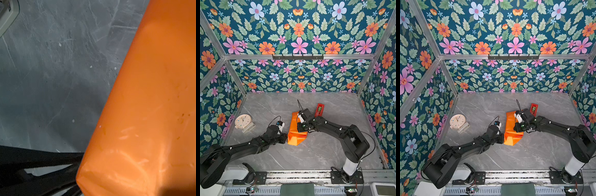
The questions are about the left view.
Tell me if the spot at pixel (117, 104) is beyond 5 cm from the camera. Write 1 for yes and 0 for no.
1
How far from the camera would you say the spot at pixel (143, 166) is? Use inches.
It's 3.6 in away.
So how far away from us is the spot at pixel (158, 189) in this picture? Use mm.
It's about 84 mm away.
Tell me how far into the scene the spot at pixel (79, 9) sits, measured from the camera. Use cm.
Maybe 26.4 cm.
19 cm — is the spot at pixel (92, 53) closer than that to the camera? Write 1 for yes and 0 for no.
0
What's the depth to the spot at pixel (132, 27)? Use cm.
Estimated at 20.0 cm.
